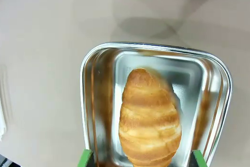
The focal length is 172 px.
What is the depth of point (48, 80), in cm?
21.2
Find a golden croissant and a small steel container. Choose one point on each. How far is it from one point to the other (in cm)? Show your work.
Golden croissant: at (150, 122), depth ≈ 16.3 cm
Small steel container: at (89, 74), depth ≈ 14.8 cm
Difference in the image plane ≈ 7.1 cm
Depth difference = 16.3 − 14.8 = 1.5 cm
Distance = √(difference in the image plane² + depth difference²) = √(7.1² + 1.5²) = 7.3 cm
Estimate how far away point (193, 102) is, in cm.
18.4
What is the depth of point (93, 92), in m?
0.16
